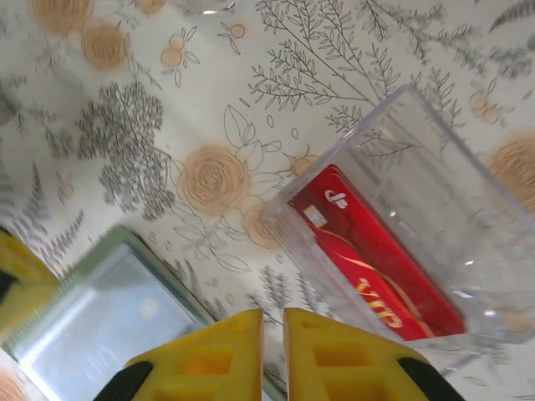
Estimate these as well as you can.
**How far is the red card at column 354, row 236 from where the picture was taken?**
14.4 centimeters

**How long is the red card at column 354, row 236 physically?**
8.6 centimeters

